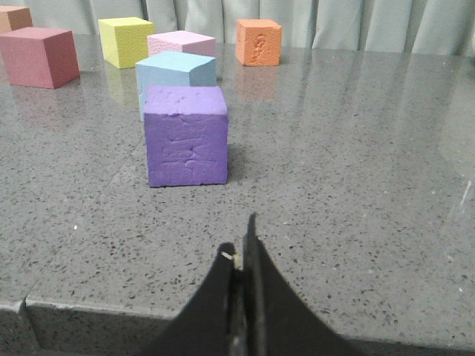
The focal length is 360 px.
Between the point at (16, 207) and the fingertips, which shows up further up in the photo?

the point at (16, 207)

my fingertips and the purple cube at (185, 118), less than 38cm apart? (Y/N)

Y

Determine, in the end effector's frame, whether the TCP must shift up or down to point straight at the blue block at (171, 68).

up

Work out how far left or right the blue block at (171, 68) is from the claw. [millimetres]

64mm left

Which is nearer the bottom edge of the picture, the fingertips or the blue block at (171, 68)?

the fingertips

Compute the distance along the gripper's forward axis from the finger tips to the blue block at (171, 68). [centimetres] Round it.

about 25cm

